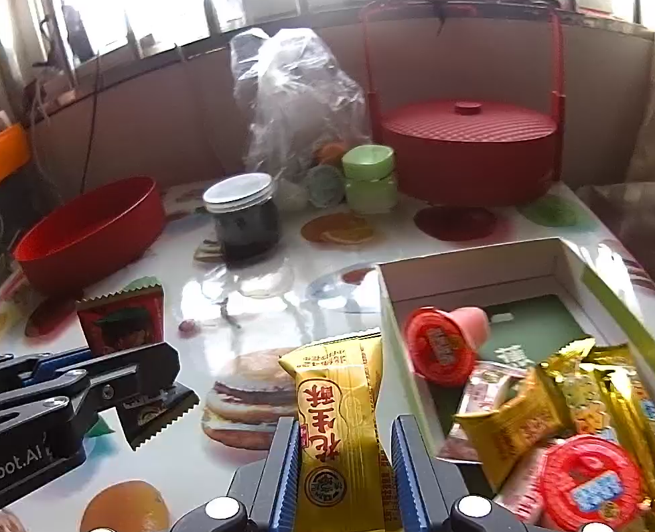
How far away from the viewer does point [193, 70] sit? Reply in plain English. Point [193, 70] lies at roughly 0.571 m from the camera.
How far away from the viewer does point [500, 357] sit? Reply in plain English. Point [500, 357] lies at roughly 0.237 m from the camera.
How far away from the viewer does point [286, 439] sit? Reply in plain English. Point [286, 439] lies at roughly 0.102 m from the camera.
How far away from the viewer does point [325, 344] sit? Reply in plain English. Point [325, 344] lies at roughly 0.140 m from the camera.
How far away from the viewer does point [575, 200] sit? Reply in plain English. Point [575, 200] lies at roughly 0.403 m from the camera.
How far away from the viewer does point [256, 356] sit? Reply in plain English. Point [256, 356] lies at roughly 0.278 m from the camera.
